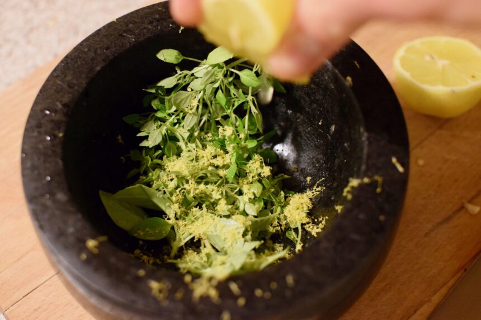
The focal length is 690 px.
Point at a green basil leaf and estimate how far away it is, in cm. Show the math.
Location: (144, 197)
Edge pixels: (118, 191), (171, 204)
Size in pixels = sqrt((171 - 118)^2 + (204 - 191)^2) = 55 px
Physical size ≈ 2.3 cm
Distance = focal length * physical size / size in pixels = 690 * 2.3 / 55 = 28.9 cm
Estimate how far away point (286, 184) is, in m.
0.324
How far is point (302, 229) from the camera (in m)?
0.299
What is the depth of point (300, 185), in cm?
32.0
